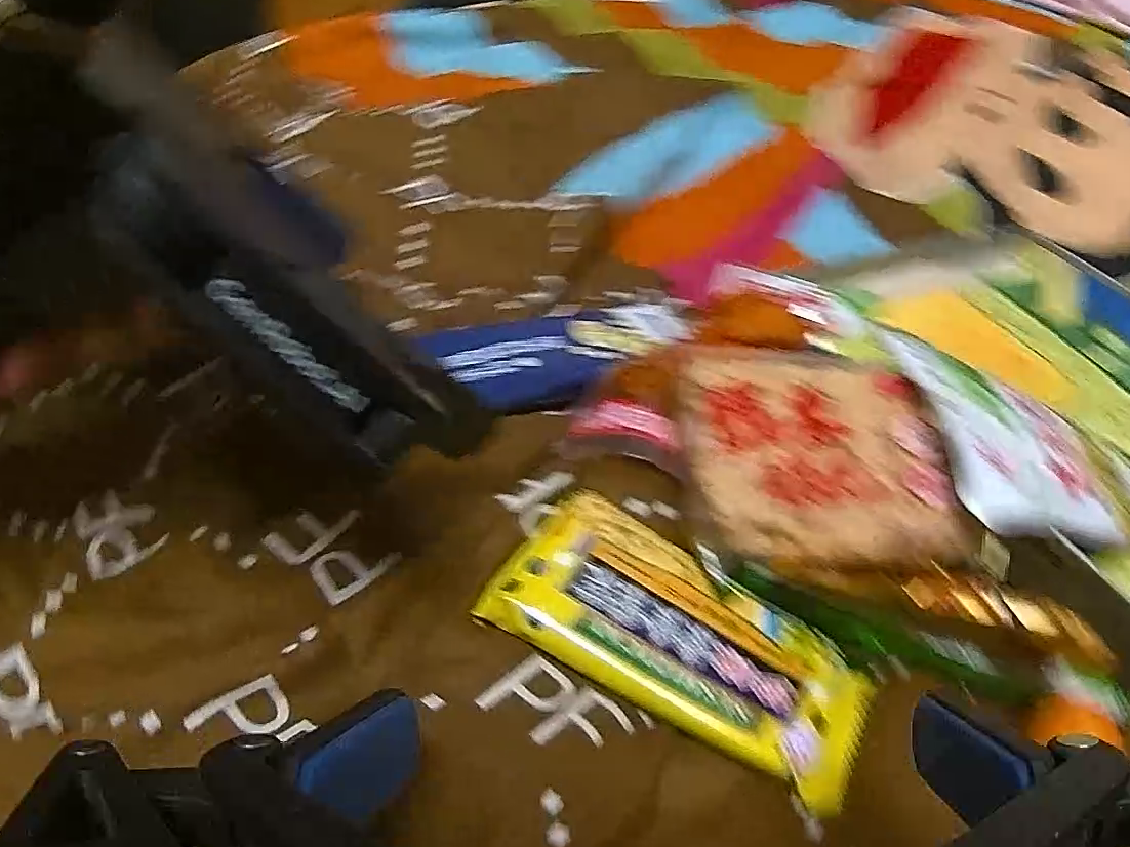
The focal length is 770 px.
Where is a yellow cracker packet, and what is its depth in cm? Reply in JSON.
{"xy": [596, 589], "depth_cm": 20.6}
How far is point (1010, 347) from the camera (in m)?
0.394
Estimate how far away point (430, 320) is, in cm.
28.5
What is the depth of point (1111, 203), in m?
0.470
